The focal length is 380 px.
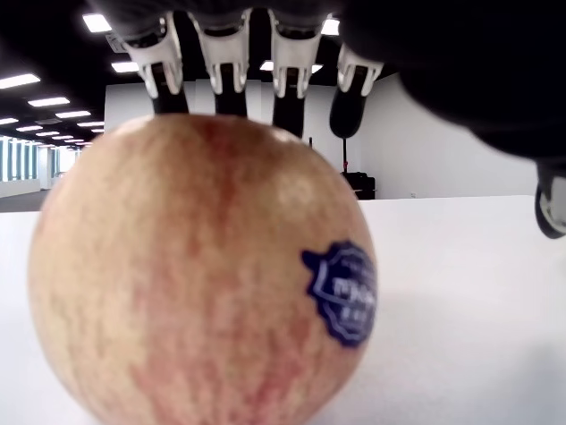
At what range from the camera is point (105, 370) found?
4.8 cm

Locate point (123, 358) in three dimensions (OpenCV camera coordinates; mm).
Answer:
(-23, 21, 47)

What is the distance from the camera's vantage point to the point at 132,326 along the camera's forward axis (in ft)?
0.16

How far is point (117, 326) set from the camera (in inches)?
1.88

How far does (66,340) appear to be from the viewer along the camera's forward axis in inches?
1.94

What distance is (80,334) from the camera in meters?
0.05

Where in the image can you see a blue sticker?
(344, 290)

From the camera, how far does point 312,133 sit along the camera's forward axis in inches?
212.65

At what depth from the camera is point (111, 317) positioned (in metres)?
0.05

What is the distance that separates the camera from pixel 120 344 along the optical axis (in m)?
0.05
